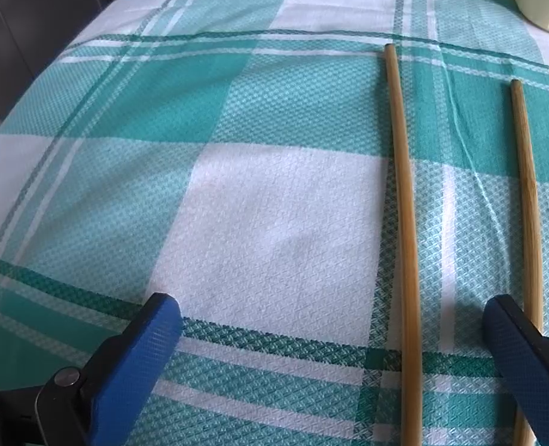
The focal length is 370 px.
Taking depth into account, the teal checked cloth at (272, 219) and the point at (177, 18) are 189 mm apart.
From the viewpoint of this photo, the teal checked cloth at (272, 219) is 135 mm away.
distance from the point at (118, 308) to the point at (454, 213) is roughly 127 mm
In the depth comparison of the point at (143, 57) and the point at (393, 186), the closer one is the point at (393, 186).
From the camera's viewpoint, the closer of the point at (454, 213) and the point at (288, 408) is the point at (288, 408).
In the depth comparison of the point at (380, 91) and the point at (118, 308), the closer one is the point at (118, 308).
